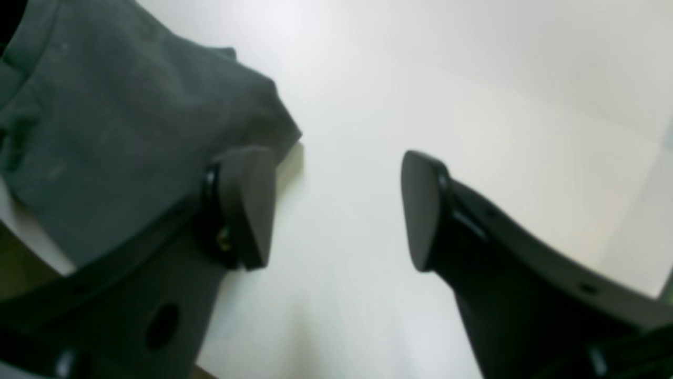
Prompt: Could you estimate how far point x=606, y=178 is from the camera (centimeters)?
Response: It's roughly 24.9 cm from the lens.

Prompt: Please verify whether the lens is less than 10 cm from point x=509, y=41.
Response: no

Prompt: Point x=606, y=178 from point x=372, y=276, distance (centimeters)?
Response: approx 22.4 cm

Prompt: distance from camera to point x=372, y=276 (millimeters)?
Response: About 223 mm.

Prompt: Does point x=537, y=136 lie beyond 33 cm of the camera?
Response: no

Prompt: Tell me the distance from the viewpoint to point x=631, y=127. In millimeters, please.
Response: 252 mm from the camera.

